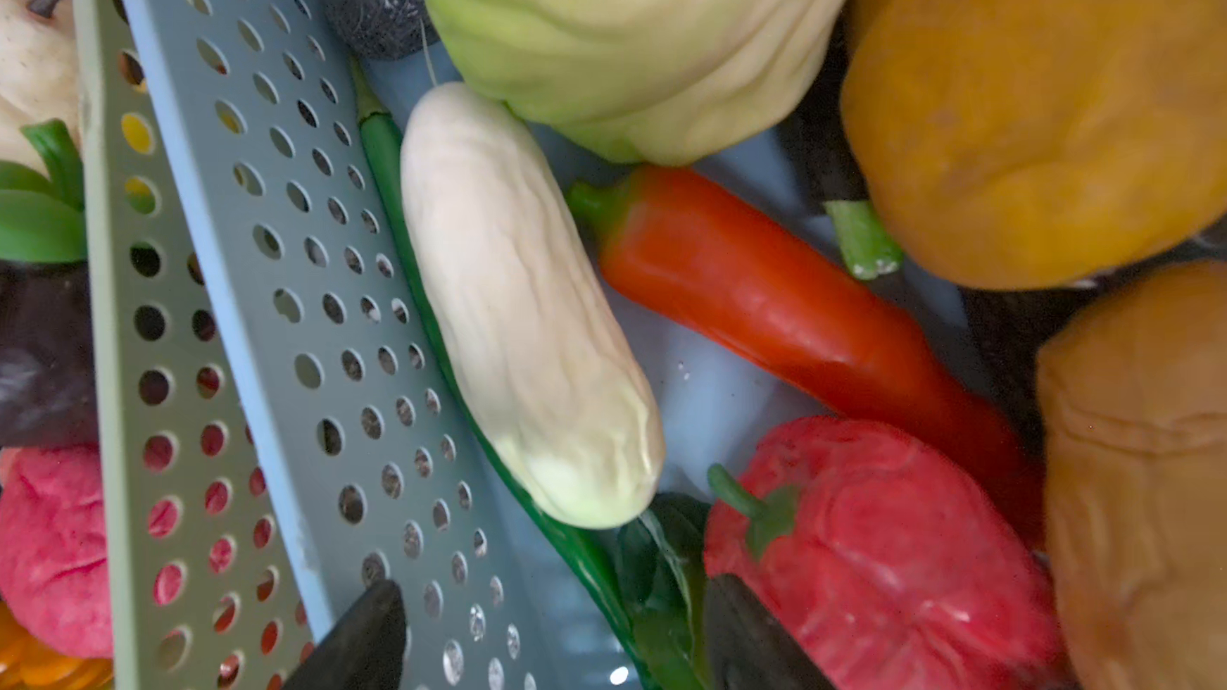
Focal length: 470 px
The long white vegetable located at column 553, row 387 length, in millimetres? Best guess, 119 mm.
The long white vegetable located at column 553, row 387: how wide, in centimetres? It's about 4.3 cm across.
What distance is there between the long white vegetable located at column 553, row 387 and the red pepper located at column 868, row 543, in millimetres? Around 76 mm, point to point.
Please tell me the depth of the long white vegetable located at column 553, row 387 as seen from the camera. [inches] About 4.7 in.
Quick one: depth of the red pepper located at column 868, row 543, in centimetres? It's about 10.1 cm away.
